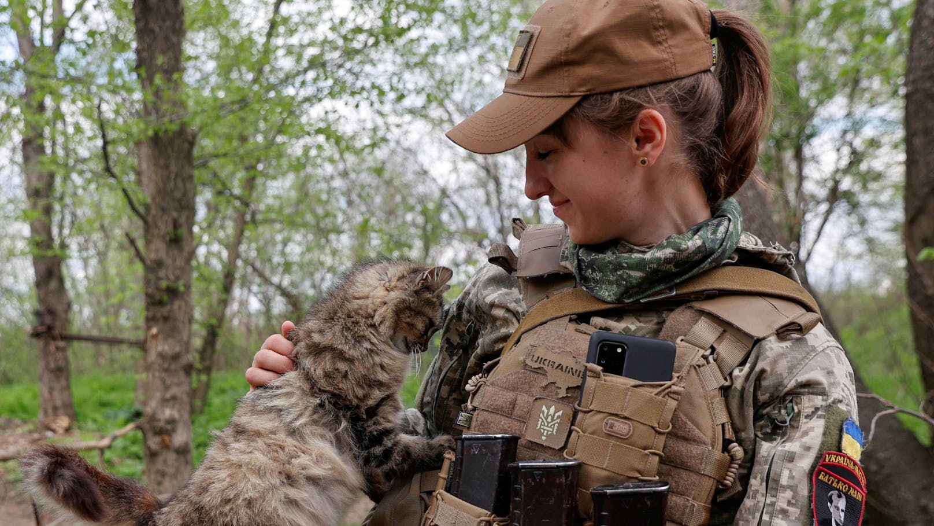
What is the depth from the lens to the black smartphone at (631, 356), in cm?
182.4
